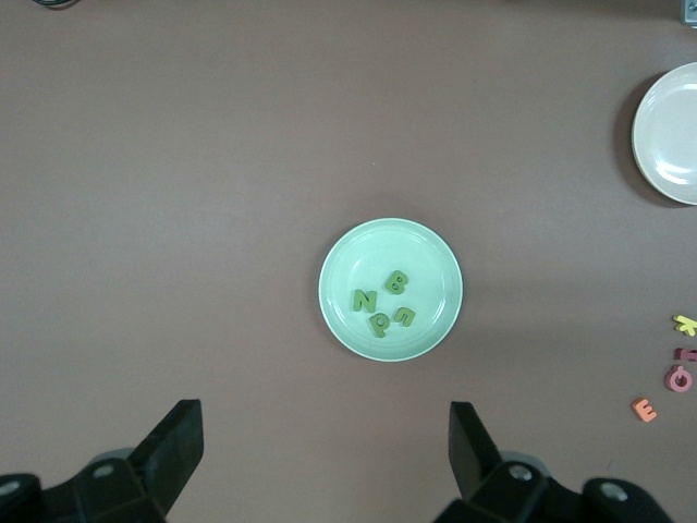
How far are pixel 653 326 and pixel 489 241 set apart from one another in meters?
0.280

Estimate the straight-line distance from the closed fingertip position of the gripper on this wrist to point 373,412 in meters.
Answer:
0.481

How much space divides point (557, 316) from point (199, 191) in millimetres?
550

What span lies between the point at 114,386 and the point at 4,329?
0.176 meters

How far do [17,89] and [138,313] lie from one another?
35.5 cm

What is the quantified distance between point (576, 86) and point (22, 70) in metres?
0.788

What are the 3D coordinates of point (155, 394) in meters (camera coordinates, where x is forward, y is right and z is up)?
(0.610, -0.286, -0.188)

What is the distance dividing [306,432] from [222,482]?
0.145 meters

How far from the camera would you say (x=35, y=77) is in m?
0.589

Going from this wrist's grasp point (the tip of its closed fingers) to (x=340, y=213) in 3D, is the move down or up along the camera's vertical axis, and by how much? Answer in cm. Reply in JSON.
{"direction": "up", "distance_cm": 13.8}

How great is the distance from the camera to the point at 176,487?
131 mm

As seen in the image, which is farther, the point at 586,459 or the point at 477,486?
the point at 586,459

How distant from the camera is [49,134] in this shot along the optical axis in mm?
593

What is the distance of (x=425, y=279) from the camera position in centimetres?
60.7

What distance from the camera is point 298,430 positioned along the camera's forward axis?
61.8cm

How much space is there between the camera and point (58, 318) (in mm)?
603

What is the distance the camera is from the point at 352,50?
1.960ft

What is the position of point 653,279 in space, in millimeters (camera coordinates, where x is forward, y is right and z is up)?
(620, 448, -20)

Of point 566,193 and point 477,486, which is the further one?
point 566,193

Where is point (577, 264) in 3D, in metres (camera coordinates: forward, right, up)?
(0.617, 0.332, 0.003)

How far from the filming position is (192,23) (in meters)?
0.591

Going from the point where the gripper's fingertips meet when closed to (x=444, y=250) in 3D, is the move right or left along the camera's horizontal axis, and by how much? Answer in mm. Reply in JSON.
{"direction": "right", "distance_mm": 139}

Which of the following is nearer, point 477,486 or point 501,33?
point 477,486

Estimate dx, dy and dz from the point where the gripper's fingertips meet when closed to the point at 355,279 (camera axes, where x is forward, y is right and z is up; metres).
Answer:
(0.441, 0.015, 0.043)

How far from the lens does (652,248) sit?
2.028 feet
